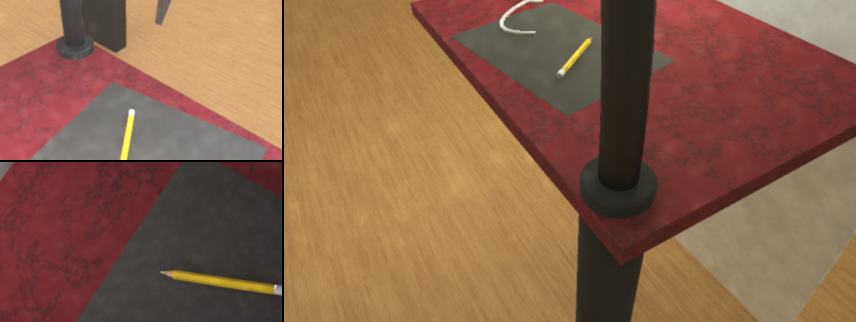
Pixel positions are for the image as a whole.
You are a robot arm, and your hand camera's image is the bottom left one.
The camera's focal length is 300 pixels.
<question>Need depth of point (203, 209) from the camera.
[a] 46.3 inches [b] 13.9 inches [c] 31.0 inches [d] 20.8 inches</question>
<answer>b</answer>
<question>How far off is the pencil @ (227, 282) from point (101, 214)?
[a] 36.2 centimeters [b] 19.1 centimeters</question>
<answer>b</answer>
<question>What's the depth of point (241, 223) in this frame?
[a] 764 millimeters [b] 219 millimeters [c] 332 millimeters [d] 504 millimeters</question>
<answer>c</answer>
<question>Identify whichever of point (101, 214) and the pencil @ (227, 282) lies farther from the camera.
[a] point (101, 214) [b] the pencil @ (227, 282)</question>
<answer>a</answer>
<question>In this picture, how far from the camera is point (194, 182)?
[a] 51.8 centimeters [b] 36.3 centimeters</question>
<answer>b</answer>
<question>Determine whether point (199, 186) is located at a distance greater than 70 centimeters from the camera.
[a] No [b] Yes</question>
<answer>a</answer>
